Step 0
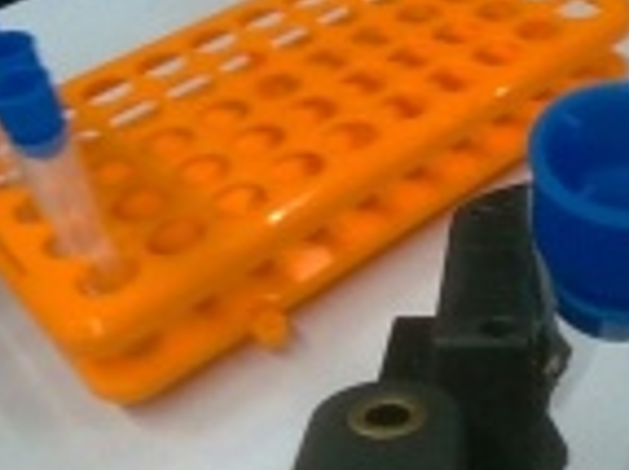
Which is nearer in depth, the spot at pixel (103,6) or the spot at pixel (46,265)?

spot at pixel (46,265)

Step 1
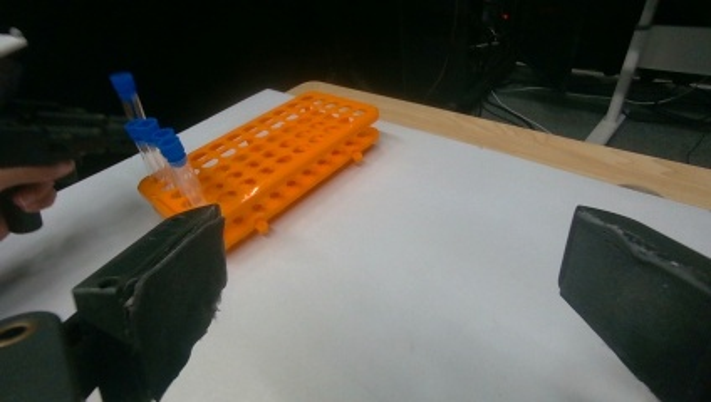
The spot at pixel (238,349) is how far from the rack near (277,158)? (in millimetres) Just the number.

180

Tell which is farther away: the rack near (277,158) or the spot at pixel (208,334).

rack near (277,158)

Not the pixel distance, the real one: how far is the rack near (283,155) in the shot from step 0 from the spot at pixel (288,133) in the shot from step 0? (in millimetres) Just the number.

11

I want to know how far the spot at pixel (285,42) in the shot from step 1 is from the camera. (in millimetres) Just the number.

1399

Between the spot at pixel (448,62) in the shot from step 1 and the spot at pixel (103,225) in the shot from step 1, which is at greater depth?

spot at pixel (448,62) in the shot from step 1

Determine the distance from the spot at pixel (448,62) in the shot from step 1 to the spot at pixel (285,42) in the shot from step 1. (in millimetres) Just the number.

649

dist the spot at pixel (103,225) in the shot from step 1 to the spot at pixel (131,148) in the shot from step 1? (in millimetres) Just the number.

127

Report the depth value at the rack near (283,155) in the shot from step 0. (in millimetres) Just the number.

324

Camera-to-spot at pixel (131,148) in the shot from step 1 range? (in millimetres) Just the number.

324

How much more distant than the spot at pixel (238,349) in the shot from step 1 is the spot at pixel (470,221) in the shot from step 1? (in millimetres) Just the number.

65

